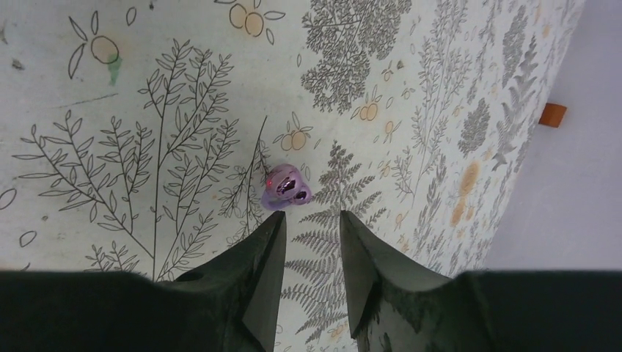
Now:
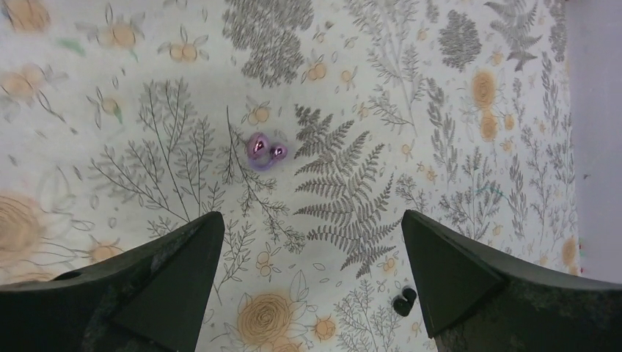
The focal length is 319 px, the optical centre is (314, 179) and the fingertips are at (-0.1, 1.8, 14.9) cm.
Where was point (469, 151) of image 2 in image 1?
[437, 232]
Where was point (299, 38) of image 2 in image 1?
[370, 67]
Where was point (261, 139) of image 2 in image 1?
[294, 177]
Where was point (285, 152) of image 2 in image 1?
[308, 197]
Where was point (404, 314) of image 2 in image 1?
out of view
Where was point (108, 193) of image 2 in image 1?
[42, 190]
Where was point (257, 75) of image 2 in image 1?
[313, 91]
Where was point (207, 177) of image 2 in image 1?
[204, 201]
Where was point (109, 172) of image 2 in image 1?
[57, 156]
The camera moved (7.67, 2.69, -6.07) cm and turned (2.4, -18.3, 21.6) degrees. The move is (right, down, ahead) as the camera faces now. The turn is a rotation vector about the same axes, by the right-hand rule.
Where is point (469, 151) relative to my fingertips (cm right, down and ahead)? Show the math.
Same point in image 1: (437, 232)
Lens distortion: small
With the camera's turn undone = (437, 232) rotated by (-2.4, 18.3, -21.6) degrees = (592, 177)
Parallax in x = 592 - 469 = 123 px
Pixels from centre = 592 - 314 = 278 px
Depth = (focal length * move right - pixels from centre * move ahead) / parallax = (319 * 7.67 - 278 * (-6.07)) / 123 = (2446.73 - (-1687.46)) / 123 = 4134.19 / 123 = 33.6 cm
Right of the camera = (x - centre x) * depth / focal length = (469 - 314) * 33.6 / 319 = 16.3 cm
Down from the camera = (y - centre y) * depth / focal length = (151 - 179) * 33.6 / 319 = -2.9 cm
From the fingertips = (right, down, depth) - fingertips = (16.3, -2.9, 33.6) - (-0.1, 1.8, 14.9) = (16.4, -4.7, 18.7) cm
If I closed now, would that point be between the fingertips? no
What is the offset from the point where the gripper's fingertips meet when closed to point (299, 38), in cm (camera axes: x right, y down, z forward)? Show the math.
Same point in image 1: (370, 67)
Lens distortion: small
With the camera's turn undone = (370, 67) rotated by (-2.4, 18.3, -21.6) degrees = (432, 39)
Parallax in x = 432 - 299 = 133 px
Pixels from centre = 432 - 314 = 118 px
Depth = (focal length * move right - pixels from centre * move ahead) / parallax = (319 * 7.67 - 118 * (-6.07)) / 133 = (2446.73 - (-716.26)) / 133 = 3162.99 / 133 = 23.8 cm
Right of the camera = (x - centre x) * depth / focal length = (299 - 314) * 23.8 / 319 = -1.1 cm
Down from the camera = (y - centre y) * depth / focal length = (38 - 179) * 23.8 / 319 = -10.5 cm
From the fingertips = (right, down, depth) - fingertips = (-1.1, -10.5, 23.8) - (-0.1, 1.8, 14.9) = (-1.0, -12.3, 8.9) cm
If I closed now, would that point be between the fingertips? no
